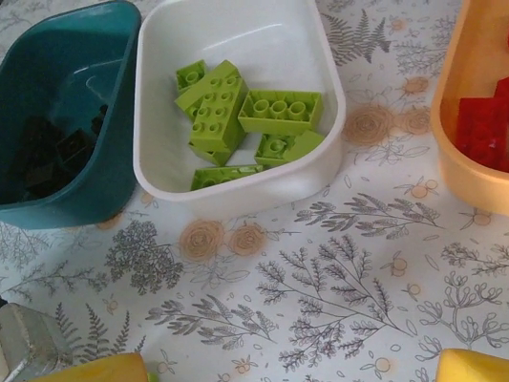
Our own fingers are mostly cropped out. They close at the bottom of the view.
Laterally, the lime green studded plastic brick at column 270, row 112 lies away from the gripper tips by 13 millimeters to the left.
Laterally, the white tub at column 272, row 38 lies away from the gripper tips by 14 millimeters to the left.
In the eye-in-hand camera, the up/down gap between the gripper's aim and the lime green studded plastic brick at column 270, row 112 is 29 millimeters up.
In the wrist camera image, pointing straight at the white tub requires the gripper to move up.
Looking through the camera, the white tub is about 391 millimeters away.
